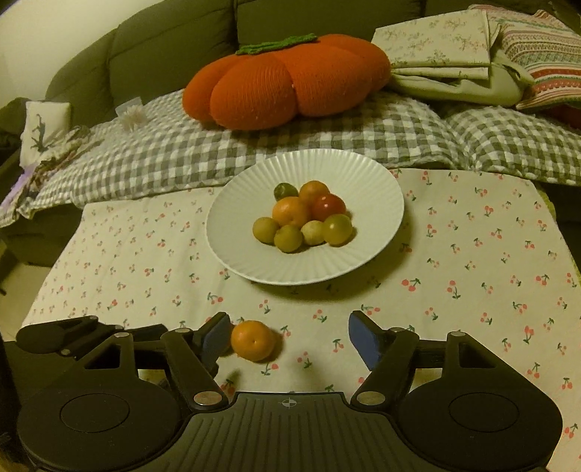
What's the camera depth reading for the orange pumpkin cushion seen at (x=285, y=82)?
Roughly 33.2 centimetres.
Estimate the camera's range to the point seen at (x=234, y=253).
Roughly 26.8 centimetres.
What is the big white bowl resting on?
It is resting on a white tablecloth with a small speckled floral pattern.
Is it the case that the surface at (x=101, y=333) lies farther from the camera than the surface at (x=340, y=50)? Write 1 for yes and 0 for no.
0
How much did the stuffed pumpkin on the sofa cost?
Can't tell from the photo.
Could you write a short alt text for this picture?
A robot gripper reaches over a floral-covered table near a white bowl of small round fruits, with a pumpkin cushion on the sofa behind.
